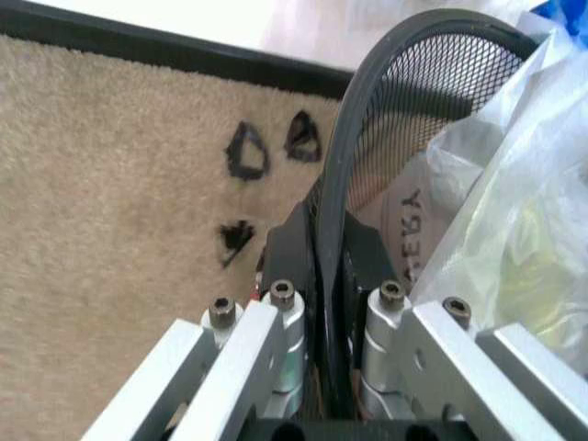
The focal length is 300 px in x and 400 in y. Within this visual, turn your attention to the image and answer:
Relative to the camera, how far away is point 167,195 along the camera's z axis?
1.281 feet

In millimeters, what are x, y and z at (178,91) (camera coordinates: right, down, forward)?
(-159, -139, 418)

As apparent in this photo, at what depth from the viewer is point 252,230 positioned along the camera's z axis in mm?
410

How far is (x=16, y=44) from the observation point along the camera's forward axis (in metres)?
0.376

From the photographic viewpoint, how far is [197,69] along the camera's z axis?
1.385 ft

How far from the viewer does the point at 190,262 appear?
1.247ft

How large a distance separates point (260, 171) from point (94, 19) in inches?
9.68

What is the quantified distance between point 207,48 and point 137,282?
0.243 m

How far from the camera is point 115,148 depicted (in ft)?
1.260

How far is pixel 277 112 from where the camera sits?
45.5 cm

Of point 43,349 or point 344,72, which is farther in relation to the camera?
point 344,72

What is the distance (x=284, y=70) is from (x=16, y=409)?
432 mm

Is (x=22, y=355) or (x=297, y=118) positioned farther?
(x=297, y=118)

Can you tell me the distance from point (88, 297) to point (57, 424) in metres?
0.101

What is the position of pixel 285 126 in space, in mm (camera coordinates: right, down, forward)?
(-10, -110, 455)

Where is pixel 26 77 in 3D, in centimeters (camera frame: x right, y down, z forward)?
(-33.5, -13.7, 37.3)

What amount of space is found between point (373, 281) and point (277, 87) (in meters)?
0.402

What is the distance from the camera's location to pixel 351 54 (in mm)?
401

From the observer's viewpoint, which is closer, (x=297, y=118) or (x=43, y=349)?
(x=43, y=349)

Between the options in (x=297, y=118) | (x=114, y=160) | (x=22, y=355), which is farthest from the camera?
(x=297, y=118)

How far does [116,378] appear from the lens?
33.5 cm

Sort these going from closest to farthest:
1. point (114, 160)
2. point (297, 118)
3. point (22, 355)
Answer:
point (22, 355) → point (114, 160) → point (297, 118)

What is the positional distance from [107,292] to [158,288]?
0.183ft
